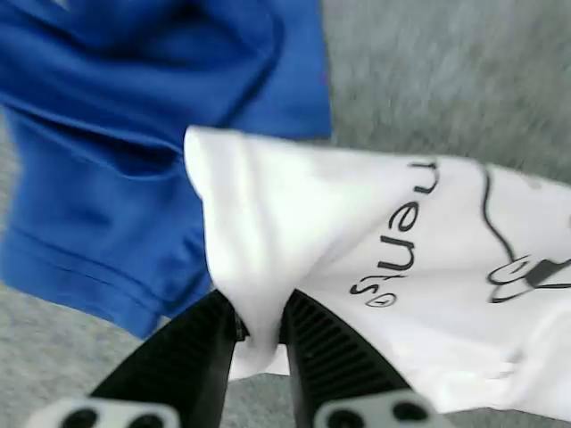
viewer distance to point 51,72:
13 centimeters
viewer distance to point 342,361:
9 centimeters
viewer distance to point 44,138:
18 centimeters
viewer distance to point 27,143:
18 centimeters
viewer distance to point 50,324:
21 centimeters
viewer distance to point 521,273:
18 centimeters
